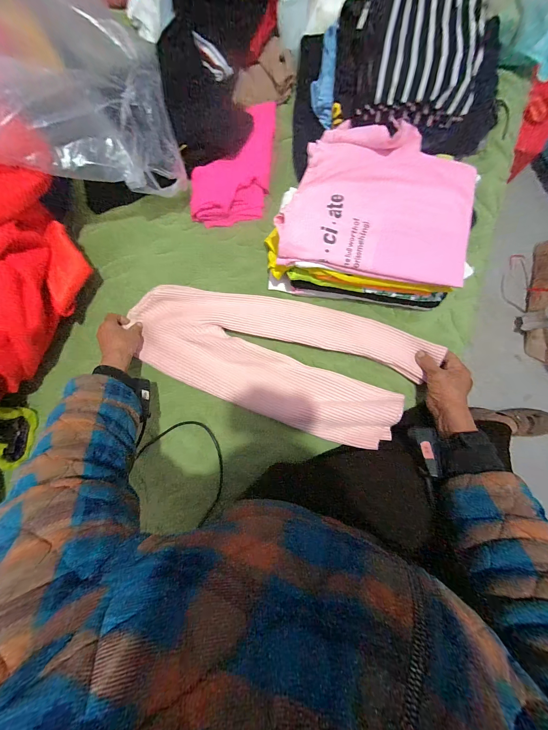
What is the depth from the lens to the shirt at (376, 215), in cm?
38.8
